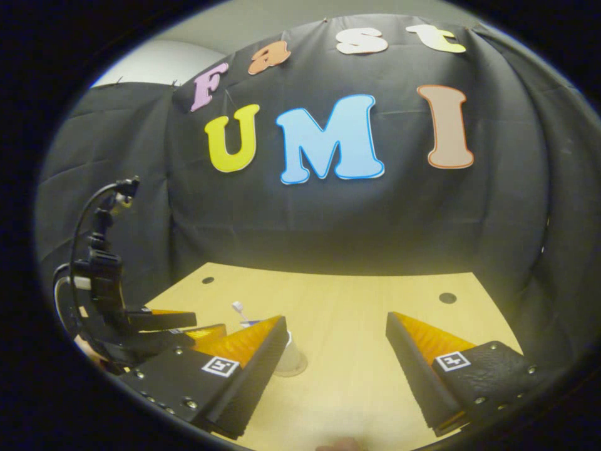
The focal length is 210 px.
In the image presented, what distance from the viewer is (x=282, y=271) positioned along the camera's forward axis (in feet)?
2.742

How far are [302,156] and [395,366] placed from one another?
2.368ft

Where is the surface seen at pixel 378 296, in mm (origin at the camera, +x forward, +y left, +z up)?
(523, -223, -239)

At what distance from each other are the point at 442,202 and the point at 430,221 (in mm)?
82

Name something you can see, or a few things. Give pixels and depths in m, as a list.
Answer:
- cup (293, 356): 0.321 m

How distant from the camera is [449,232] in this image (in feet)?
1.685

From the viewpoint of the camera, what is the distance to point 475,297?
37.8 cm

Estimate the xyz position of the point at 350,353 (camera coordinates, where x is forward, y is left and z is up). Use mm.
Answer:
(342, -96, -315)

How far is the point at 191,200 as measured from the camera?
97.2 centimetres

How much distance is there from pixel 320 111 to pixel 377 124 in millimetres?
201

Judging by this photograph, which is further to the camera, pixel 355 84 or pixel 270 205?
pixel 270 205

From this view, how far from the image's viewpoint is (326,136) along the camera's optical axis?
23.12 inches

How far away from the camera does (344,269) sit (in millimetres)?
708

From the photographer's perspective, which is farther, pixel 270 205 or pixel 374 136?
pixel 270 205

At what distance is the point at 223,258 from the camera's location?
0.977 m

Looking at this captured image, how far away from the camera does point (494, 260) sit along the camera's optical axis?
42.1 centimetres

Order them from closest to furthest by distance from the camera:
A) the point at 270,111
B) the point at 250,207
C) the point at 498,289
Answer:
the point at 498,289 < the point at 270,111 < the point at 250,207

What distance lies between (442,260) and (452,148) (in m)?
0.425
